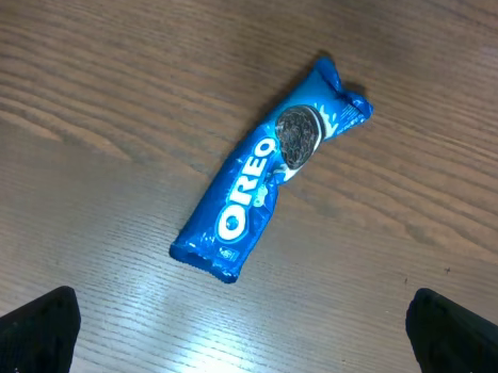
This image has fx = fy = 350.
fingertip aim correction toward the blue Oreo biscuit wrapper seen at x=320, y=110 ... 5.9 cm right; 0.8 cm up
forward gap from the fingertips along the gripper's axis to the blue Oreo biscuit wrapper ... 18.9 cm
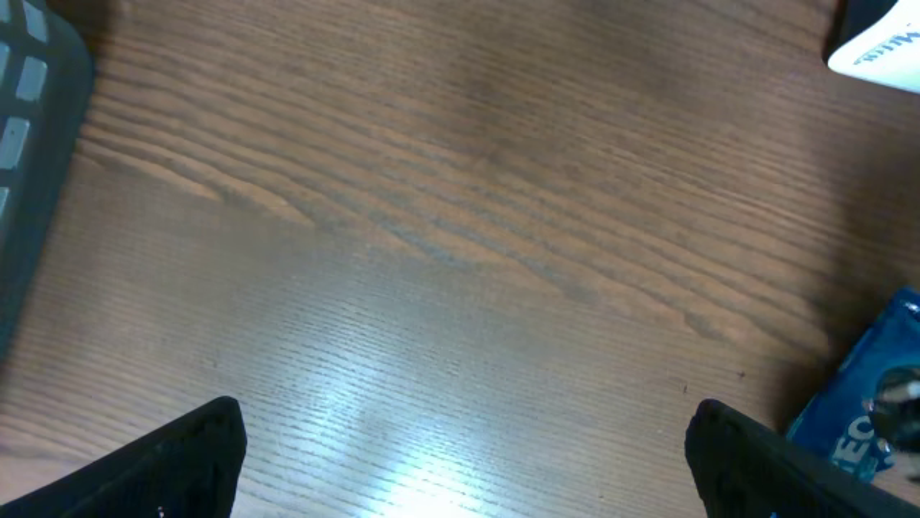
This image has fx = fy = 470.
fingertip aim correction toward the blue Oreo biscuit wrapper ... 22.6 cm right; 14.4 cm down
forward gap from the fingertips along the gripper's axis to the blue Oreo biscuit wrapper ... 14.0 cm
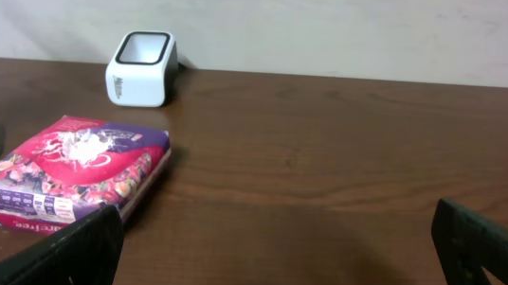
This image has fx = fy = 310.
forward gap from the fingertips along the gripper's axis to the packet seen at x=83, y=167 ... 15.9 cm
